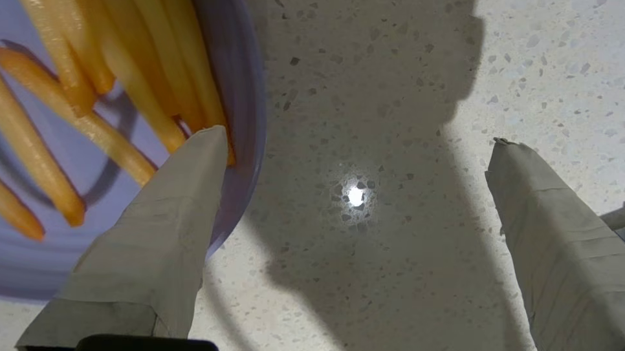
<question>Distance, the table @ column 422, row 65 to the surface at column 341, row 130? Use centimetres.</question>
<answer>4.0 cm or so.</answer>
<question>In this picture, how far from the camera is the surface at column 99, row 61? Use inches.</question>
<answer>Around 5.6 in.</answer>
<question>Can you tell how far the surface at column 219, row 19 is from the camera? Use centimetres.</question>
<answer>Looks like 14.2 cm.</answer>
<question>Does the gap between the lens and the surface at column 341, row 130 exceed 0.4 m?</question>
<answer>No</answer>
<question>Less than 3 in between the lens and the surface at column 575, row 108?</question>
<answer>No</answer>
